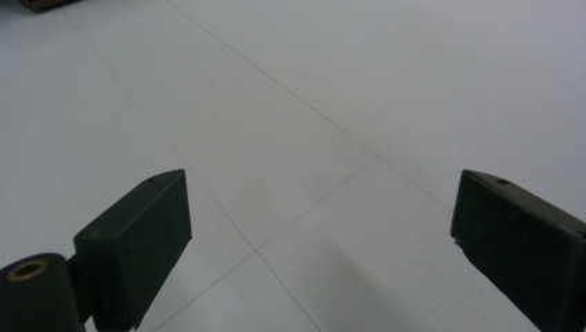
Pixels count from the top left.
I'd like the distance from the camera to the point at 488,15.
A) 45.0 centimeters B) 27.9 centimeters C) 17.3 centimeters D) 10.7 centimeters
B
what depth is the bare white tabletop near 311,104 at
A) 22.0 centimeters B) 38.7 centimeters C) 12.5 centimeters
A
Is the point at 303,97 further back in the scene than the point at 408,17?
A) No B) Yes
A
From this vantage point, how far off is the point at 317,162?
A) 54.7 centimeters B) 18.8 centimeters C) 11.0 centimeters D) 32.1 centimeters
B
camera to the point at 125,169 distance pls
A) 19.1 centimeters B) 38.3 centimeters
A
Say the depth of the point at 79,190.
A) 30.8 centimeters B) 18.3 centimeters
B
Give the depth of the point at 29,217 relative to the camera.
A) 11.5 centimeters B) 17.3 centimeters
B
